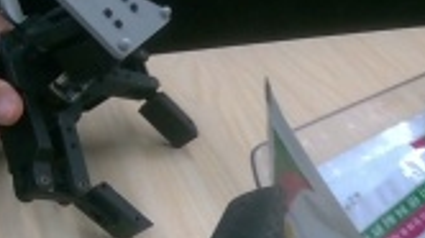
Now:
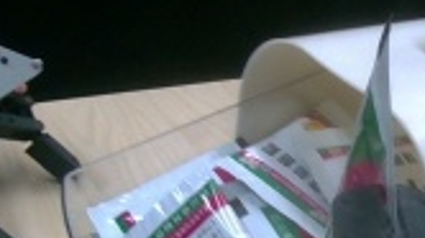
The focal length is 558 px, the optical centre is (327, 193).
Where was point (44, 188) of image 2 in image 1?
[158, 152]
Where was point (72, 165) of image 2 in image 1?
[190, 128]
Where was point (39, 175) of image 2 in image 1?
[152, 137]
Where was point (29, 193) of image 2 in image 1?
[142, 157]
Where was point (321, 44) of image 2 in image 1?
out of view
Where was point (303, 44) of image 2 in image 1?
out of view
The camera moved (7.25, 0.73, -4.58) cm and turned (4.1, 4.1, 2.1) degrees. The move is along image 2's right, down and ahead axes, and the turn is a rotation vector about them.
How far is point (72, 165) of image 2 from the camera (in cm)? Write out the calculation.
Match in image 1: (190, 128)
Lens distortion: small
With the camera's turn undone = (190, 128) rotated by (-4.1, -4.1, -2.1) degrees = (146, 173)
Disparity in x = 146 - 72 = 74 px
Pixels from centre = 146 - 327 = -181 px
Depth = (focal length * move right - pixels from centre * move ahead) / disparity = (558 * 7.25 - (-181) * (-4.58)) / 74 = (4045.5 - 828.98) / 74 = 3216.52 / 74 = 43.5 cm
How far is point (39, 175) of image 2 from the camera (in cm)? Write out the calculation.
Match in image 1: (152, 137)
Lens distortion: small
With the camera's turn undone = (152, 137) rotated by (-4.1, -4.1, -2.1) degrees = (107, 184)
Disparity in x = 107 - 39 = 68 px
Pixels from centre = 107 - 327 = -220 px
Depth = (focal length * move right - pixels from centre * move ahead) / disparity = (558 * 7.25 - (-220) * (-4.58)) / 68 = (4045.5 - 1007.6) / 68 = 3037.9 / 68 = 44.7 cm
